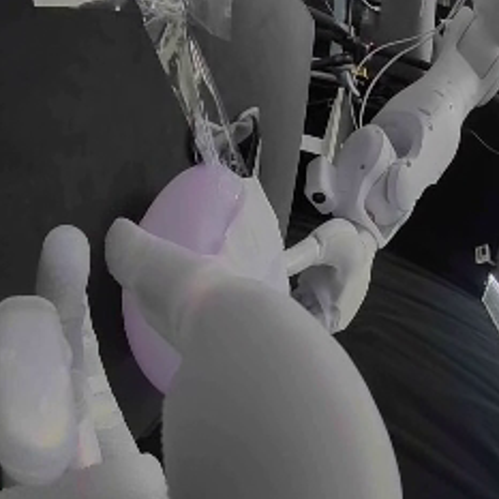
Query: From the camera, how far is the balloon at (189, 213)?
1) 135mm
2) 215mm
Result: 2
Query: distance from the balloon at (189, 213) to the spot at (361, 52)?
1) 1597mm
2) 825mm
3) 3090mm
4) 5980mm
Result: 2
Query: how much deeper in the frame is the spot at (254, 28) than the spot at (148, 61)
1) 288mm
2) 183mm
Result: 2
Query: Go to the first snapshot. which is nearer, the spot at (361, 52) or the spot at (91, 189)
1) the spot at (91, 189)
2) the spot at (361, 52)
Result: 1
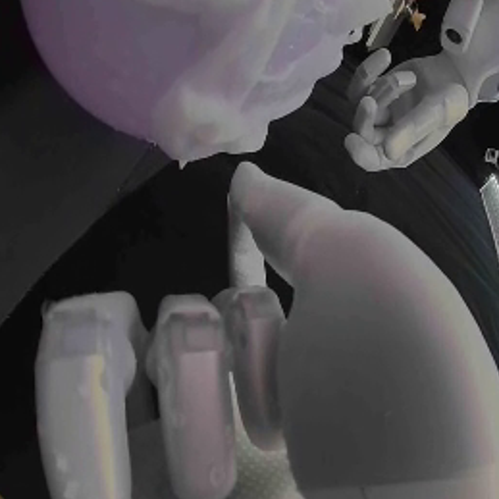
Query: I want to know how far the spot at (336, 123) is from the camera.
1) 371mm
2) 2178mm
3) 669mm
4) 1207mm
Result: 4
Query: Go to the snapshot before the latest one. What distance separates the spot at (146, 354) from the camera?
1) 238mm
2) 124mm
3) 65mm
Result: 1
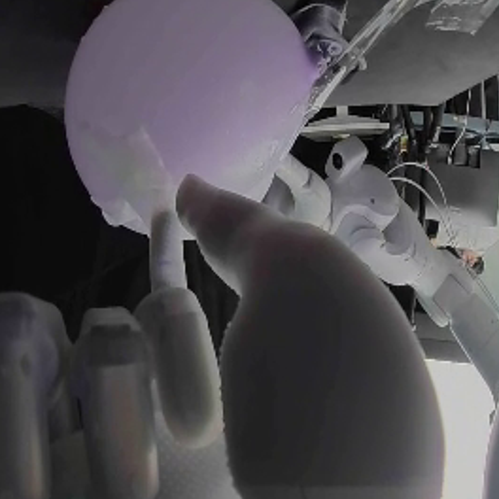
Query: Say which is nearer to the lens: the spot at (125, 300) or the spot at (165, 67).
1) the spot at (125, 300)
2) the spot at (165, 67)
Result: 2
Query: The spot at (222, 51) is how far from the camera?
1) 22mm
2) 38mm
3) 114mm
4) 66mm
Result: 3
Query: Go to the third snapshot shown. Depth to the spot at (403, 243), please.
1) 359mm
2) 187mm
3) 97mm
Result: 1
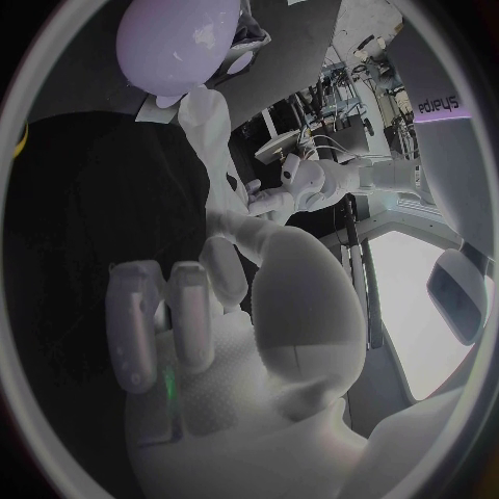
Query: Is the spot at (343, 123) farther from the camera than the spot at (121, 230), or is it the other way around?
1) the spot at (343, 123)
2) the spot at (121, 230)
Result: 1
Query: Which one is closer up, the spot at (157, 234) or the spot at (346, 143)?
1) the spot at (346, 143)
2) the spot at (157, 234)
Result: 2
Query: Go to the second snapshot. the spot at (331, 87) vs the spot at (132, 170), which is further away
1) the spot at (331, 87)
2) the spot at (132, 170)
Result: 1
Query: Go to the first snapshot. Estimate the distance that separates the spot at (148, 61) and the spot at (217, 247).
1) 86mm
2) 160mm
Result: 2
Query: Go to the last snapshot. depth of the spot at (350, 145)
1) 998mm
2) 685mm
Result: 1
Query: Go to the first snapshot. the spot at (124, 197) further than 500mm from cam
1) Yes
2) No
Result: 2
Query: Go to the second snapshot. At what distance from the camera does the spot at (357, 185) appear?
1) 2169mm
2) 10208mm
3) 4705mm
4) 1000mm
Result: 4
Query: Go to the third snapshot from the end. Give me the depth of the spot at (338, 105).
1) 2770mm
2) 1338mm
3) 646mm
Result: 2
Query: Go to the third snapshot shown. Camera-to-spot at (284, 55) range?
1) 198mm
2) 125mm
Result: 2
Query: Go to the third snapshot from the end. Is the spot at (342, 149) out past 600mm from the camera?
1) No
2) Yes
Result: 2
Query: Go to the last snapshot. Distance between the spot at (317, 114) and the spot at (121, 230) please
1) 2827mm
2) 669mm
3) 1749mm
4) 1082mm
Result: 4
